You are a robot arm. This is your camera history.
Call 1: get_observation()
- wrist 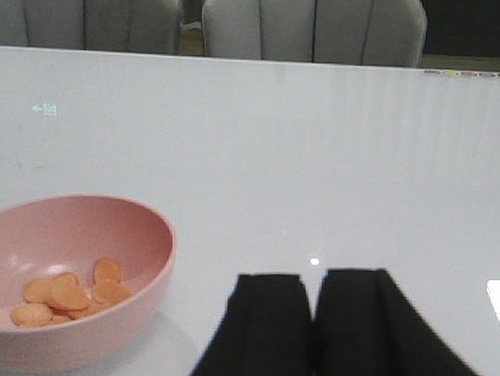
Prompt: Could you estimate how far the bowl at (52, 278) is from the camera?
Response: 15.4 in

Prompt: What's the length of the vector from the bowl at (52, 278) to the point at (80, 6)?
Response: 44.5 in

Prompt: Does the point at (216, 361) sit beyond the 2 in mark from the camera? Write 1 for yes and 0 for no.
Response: 1

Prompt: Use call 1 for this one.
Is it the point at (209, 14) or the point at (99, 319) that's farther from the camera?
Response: The point at (209, 14)

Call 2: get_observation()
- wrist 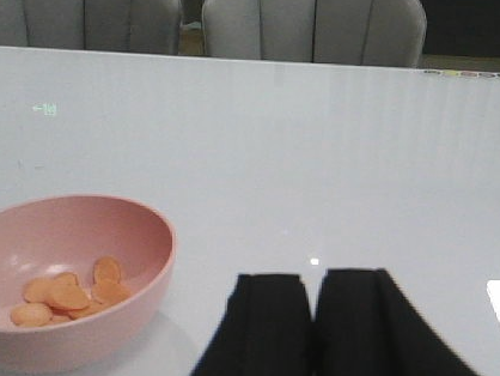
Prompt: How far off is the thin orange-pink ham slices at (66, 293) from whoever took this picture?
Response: 15.1 in

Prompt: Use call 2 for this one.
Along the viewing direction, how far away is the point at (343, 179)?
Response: 22.2 in

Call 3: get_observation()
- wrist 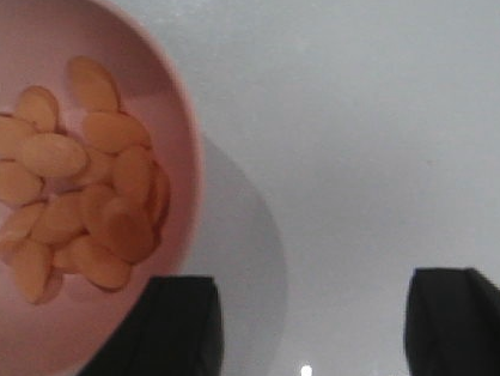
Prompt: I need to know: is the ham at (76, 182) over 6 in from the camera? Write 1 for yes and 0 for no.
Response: 1

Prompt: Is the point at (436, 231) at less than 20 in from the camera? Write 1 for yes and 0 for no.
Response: 1

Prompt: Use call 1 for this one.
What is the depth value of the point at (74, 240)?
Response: 15.6 in

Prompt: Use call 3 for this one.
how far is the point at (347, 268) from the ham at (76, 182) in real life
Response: 4.5 in

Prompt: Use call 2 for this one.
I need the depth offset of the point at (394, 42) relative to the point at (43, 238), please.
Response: 31.8 in

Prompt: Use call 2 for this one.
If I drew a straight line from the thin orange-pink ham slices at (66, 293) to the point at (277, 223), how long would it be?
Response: 7.0 in

